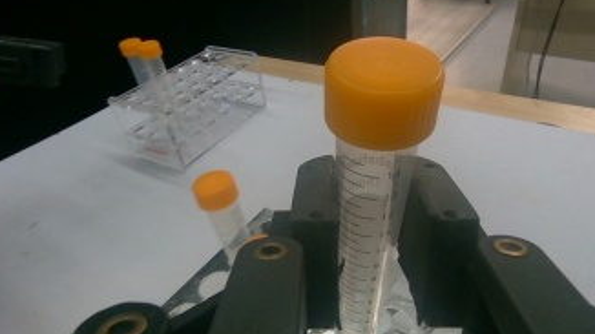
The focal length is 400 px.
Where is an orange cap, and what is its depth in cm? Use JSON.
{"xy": [214, 188], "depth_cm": 19.3}
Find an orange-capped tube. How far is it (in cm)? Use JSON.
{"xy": [384, 70], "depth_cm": 5.9}
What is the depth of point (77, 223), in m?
0.372
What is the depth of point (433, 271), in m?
0.077
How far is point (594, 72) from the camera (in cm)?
202.0
